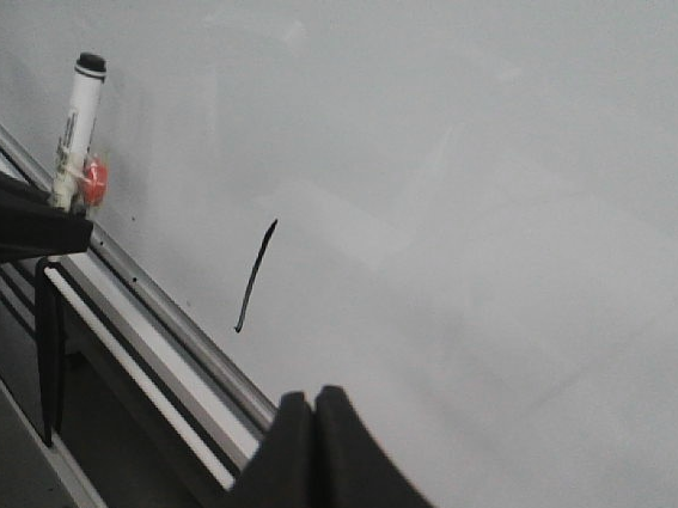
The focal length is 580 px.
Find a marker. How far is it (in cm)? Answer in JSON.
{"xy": [91, 66], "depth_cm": 30.8}
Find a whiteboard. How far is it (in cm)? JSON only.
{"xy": [471, 172], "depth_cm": 22.2}
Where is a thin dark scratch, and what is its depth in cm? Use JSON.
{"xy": [267, 238], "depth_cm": 31.2}
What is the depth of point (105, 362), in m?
0.54
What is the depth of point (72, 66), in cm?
40.9
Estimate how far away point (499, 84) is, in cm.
20.6
